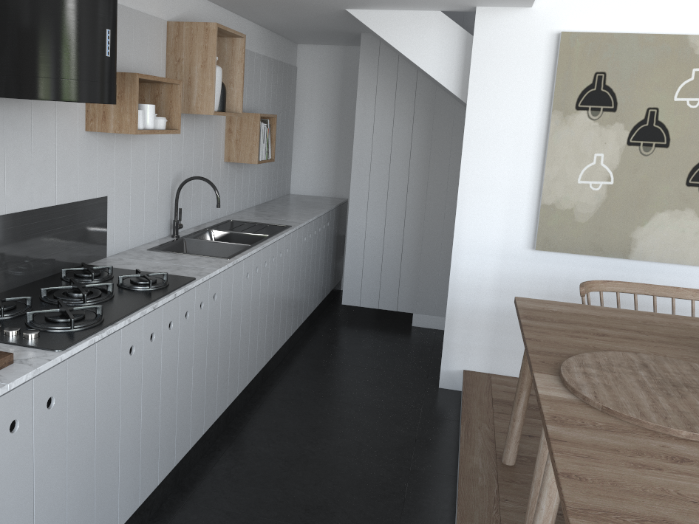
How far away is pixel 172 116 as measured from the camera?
314 centimetres

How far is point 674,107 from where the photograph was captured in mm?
3556

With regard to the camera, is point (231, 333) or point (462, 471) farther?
point (231, 333)

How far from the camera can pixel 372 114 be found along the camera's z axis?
16.7ft

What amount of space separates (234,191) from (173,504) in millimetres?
2519

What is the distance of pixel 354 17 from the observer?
4197 mm

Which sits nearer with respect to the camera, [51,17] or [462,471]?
[51,17]

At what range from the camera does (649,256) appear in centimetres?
373

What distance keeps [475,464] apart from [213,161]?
98.0 inches

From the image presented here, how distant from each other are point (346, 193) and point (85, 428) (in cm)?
435

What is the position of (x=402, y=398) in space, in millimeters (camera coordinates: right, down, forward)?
(313, 810, 3949)

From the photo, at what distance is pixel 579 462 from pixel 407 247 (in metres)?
3.80

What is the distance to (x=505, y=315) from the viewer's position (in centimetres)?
400

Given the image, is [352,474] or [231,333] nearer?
[352,474]

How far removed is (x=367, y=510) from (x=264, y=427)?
2.75ft

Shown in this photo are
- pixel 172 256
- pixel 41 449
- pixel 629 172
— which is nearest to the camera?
pixel 41 449

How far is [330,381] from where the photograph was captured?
13.5 feet

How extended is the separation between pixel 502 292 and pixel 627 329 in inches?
56.4

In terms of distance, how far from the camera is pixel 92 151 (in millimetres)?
2856

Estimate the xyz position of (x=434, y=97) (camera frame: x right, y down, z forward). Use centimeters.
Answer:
(65, -126, 499)

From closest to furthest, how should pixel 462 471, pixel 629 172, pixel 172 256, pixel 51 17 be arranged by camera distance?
pixel 51 17 < pixel 462 471 < pixel 172 256 < pixel 629 172

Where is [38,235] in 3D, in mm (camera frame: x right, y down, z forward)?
(-1249, -107, 2546)

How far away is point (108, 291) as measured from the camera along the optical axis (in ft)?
8.08
